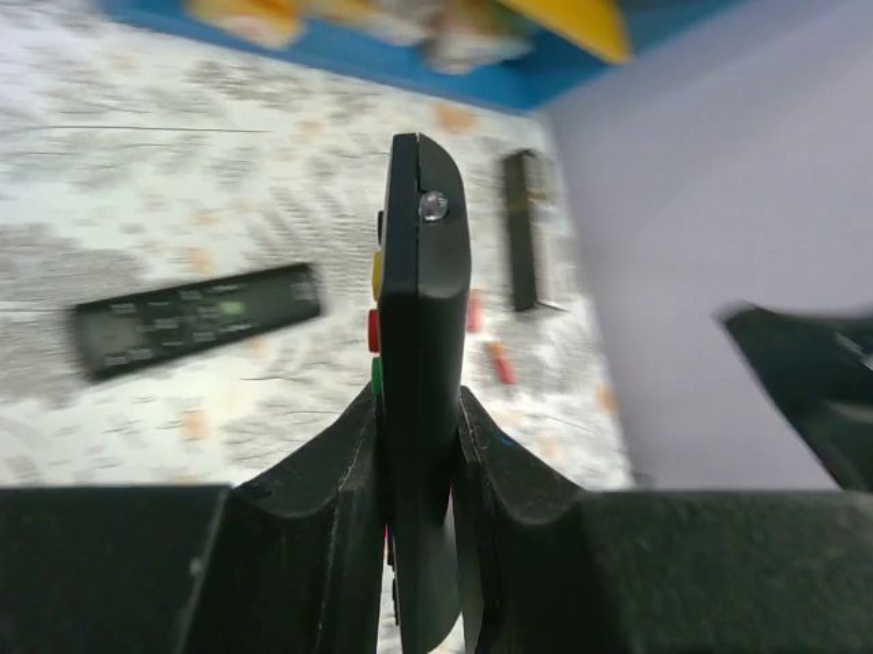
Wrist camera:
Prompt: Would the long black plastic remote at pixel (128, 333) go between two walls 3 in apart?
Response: yep

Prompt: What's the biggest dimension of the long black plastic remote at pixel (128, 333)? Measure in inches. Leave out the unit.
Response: 5.7

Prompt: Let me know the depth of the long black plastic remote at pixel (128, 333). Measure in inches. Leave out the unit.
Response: 10.4

